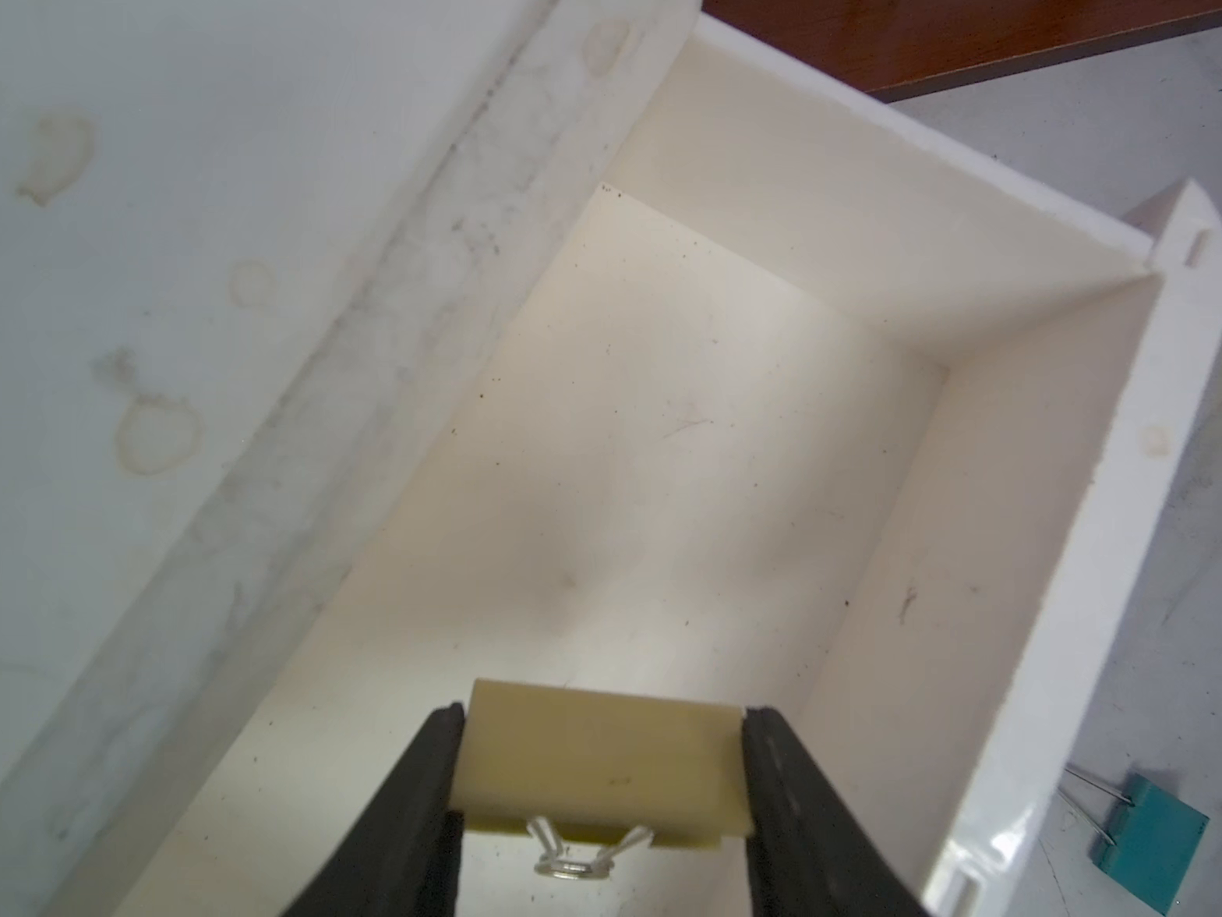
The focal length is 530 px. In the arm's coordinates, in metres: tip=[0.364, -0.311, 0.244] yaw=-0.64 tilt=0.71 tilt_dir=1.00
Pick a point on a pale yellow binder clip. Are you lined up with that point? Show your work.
Pale yellow binder clip: at (599, 759)
Going straight down, the gripper lands at: (615, 738)
Gap right in the picture ≈ -0.001 m
Gap up in the picture ≈ 0.000 m
Picture right, in the arm's axes = (cos(yaw), sin(yaw)) = (cos(-0.64), sin(-0.64)) = (0.802, -0.597)
Picture up, in the arm's axes = (-sin(yaw), cos(yaw)) = (0.597, 0.802)
Move = gap right * picture right + gap up * picture up = -0.001 * (0.802, -0.597) + 0.000 * (0.597, 0.802) = (-0.001, 0.001) m
Target = tip + move = (0.364, -0.311) + (-0.001, 0.001) = (0.363, -0.310) m
Length of the move = sqrt((-0.001)^2 + 0.001^2) = 0.001 m
Lined up (within 0.02 m)? 0.001 < 0.02, so yes
